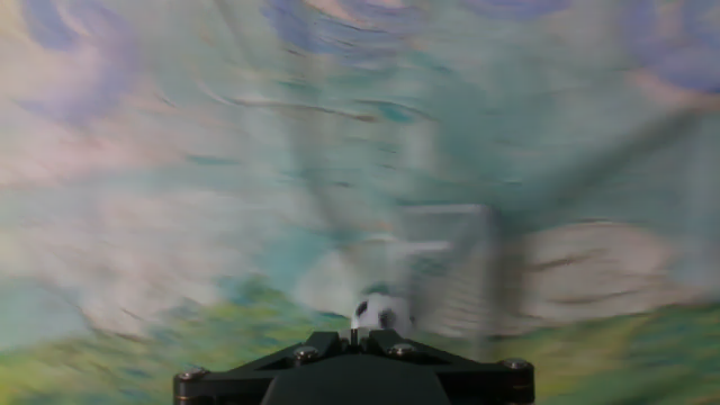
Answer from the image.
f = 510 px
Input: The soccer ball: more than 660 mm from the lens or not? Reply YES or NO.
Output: NO
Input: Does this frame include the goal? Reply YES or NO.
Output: YES
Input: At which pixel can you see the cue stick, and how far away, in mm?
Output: I can't tell, because I don't see any cue stick.
